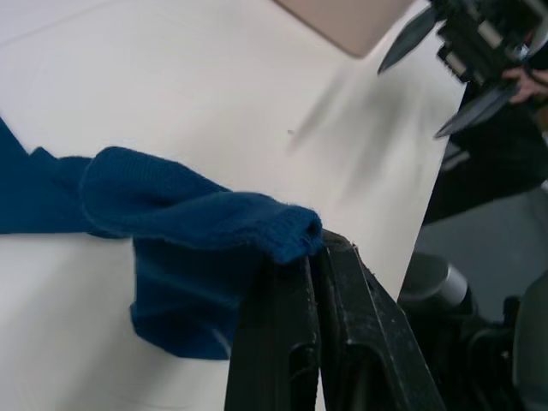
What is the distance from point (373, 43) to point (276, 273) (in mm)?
420

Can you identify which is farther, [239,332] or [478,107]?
[478,107]

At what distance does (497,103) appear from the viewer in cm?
24.6

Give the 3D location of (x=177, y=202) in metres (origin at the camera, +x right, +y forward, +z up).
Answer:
(-0.027, 0.098, 0.001)

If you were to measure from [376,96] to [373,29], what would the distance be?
0.076 m

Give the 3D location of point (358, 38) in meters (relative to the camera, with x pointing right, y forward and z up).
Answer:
(0.106, 0.415, 0.206)

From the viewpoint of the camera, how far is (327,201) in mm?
315

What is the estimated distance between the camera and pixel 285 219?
2.84 inches

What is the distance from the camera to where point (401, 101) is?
1.413ft

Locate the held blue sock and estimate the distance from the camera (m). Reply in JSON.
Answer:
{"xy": [188, 228], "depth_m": 0.077}

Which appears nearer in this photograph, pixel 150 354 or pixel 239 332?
pixel 239 332

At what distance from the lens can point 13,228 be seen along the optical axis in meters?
0.202

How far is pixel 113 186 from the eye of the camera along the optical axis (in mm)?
99

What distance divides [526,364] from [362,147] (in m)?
0.252

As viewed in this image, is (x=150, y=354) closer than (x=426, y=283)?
Yes

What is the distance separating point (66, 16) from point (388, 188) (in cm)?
34.7

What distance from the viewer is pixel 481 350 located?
362mm

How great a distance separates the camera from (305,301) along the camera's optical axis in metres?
0.063
